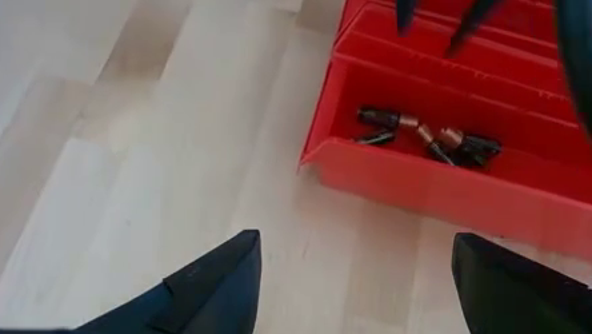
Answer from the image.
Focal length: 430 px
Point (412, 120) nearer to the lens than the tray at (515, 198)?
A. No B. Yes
A
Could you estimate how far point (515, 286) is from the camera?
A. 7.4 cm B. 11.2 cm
A
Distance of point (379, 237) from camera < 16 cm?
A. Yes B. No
B
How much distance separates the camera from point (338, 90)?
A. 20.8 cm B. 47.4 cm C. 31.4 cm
C
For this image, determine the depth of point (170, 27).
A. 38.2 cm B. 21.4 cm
A
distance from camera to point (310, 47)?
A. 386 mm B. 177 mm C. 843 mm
A
